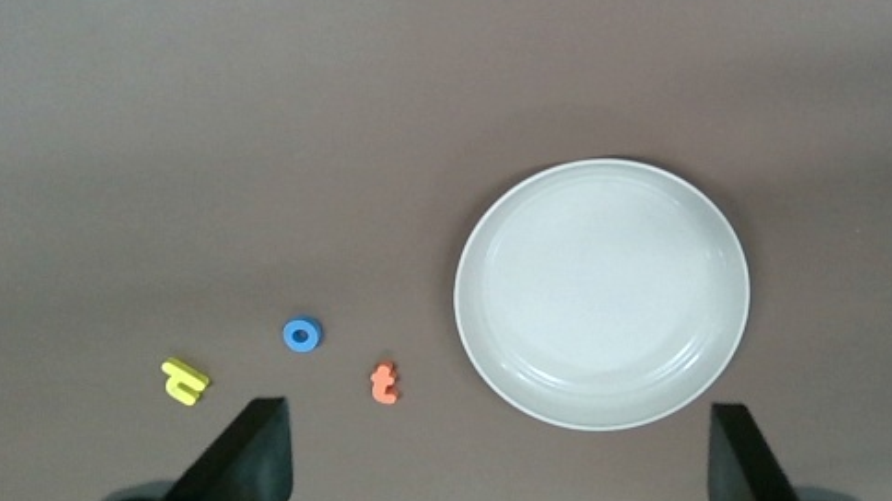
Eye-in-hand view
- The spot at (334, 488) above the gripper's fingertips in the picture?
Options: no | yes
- no
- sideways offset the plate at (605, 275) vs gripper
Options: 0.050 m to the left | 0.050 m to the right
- 0.050 m to the right
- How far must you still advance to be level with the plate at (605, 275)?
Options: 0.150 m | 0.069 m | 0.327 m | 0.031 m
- 0.327 m
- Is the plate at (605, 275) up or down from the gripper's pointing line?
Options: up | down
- down
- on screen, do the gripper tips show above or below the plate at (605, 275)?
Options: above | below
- below
